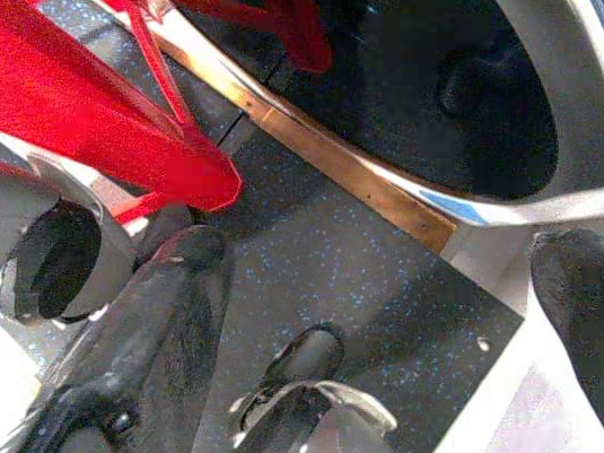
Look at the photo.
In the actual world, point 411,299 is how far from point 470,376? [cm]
13.0 cm
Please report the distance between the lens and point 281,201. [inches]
25.8 in
